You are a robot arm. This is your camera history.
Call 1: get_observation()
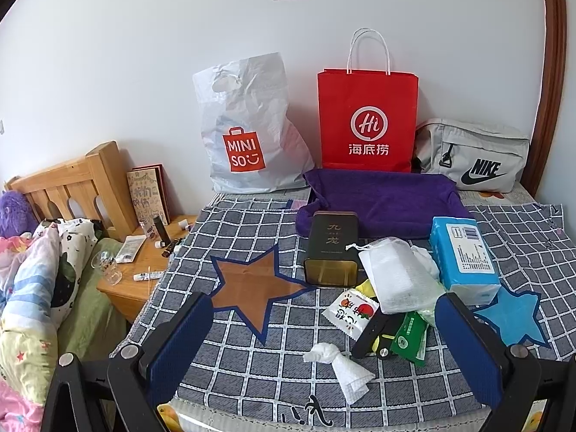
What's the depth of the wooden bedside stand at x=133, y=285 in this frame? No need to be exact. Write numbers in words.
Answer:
Sixty centimetres
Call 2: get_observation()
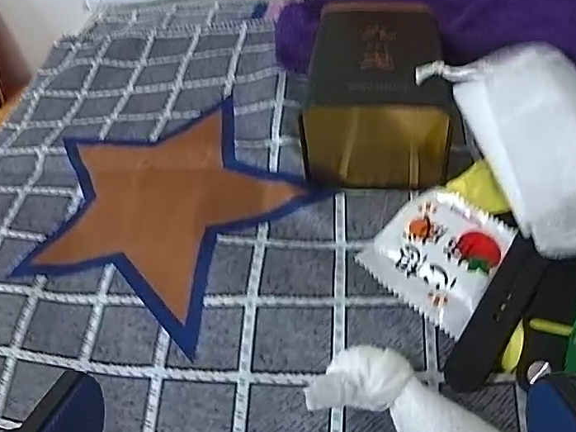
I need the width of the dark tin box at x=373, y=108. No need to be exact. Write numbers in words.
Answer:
Eight centimetres
